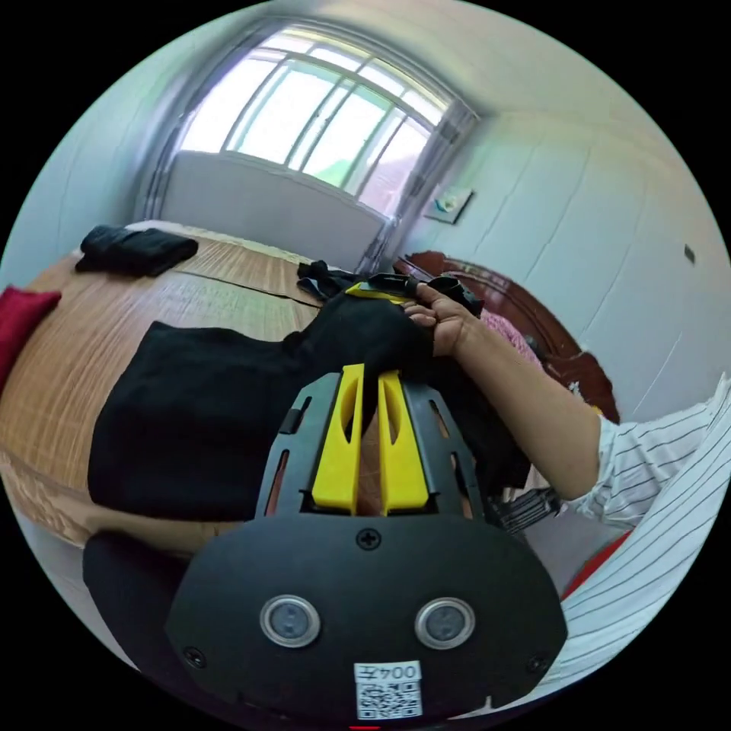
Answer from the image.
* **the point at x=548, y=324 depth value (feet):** 3.6
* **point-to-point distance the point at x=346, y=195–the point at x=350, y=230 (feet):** 1.4
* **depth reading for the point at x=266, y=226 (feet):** 5.8
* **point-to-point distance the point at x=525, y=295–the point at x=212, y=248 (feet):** 6.5
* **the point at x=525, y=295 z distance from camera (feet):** 4.0
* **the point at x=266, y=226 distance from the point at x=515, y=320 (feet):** 7.9
